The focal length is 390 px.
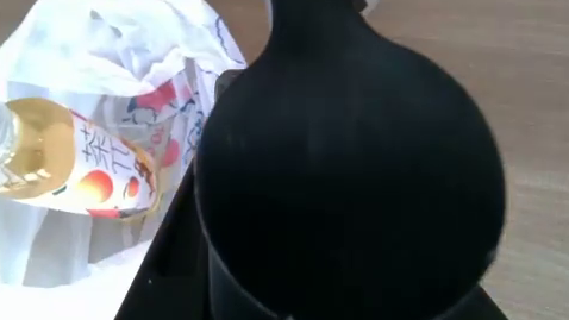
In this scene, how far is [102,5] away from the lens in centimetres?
30.2

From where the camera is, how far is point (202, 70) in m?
0.317

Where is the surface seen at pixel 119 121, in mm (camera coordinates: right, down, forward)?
(-168, -39, 383)

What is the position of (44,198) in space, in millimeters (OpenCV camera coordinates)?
(-156, 25, 237)

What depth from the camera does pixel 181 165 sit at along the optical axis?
1.146 ft

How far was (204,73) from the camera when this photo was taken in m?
0.316

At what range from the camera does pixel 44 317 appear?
0.908 feet

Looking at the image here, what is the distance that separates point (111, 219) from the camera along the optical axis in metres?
0.355

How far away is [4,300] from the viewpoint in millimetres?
266

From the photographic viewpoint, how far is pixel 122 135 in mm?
377

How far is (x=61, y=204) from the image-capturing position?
0.253m

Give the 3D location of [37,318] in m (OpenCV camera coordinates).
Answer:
(-0.190, 0.122, 0.275)
